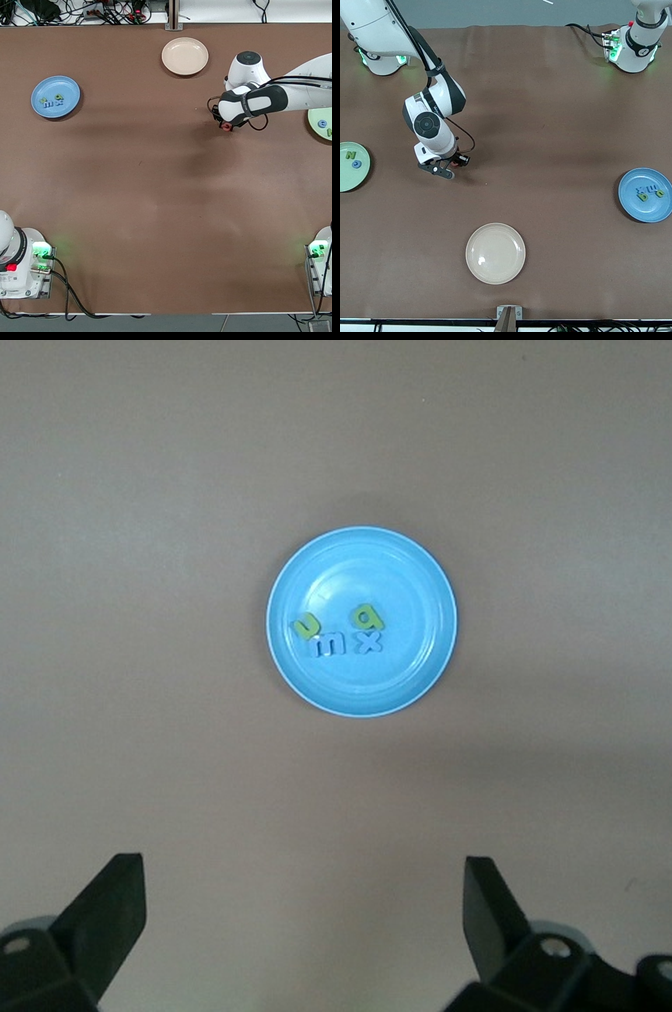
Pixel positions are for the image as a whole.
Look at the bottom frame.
By my estimate, point column 360, row 853 is 63.3 cm from the camera.
The photo places point column 449, row 893 at a depth of 64.1 cm.
Comparing point column 57, row 931 with the blue plate at column 362, row 639, the nearer to the camera is point column 57, row 931.
The depth of point column 125, row 749 is 61.5 cm.
Along the camera's viewing axis, point column 97, row 529 is 58.0 cm out.
Point column 314, row 822 is at a depth of 62.8 cm.
From the blue plate at column 362, row 639 to point column 57, row 931 it is 49.1 cm.
